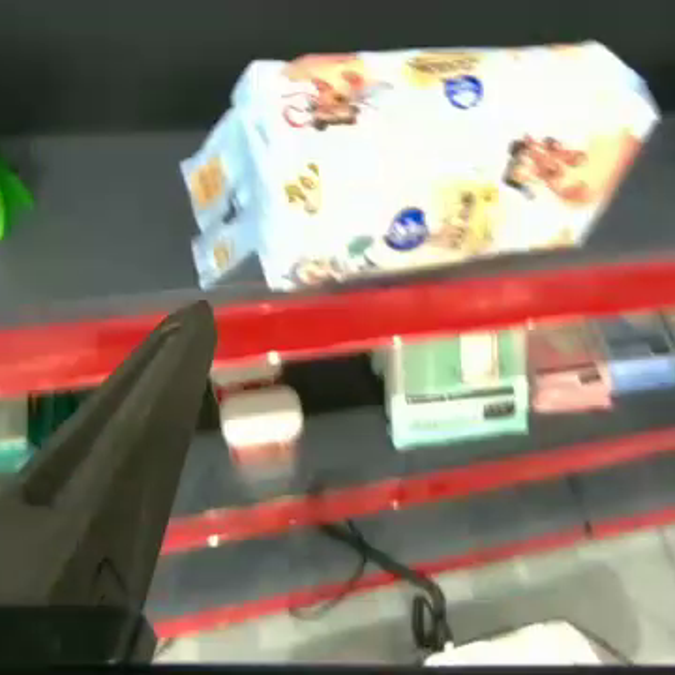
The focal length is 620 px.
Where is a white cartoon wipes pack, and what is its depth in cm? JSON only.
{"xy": [419, 160], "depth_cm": 28.7}
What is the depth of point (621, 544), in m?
1.284
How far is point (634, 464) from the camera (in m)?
1.251
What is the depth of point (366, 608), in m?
1.073
